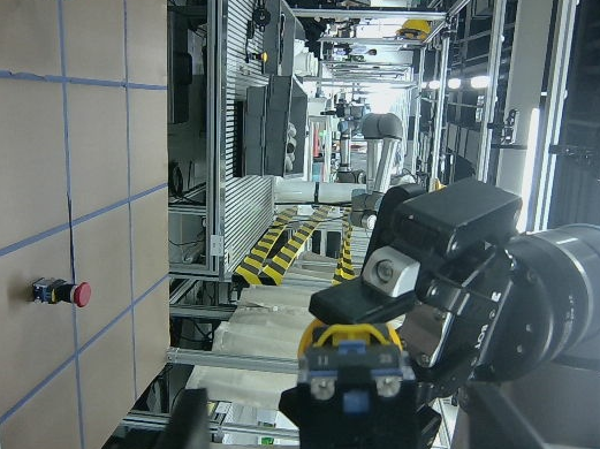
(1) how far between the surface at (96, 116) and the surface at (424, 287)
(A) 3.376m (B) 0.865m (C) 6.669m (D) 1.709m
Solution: B
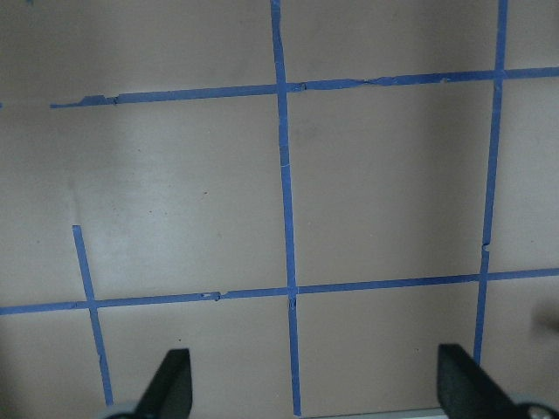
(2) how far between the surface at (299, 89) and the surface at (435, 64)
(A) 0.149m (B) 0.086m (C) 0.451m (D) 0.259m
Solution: A
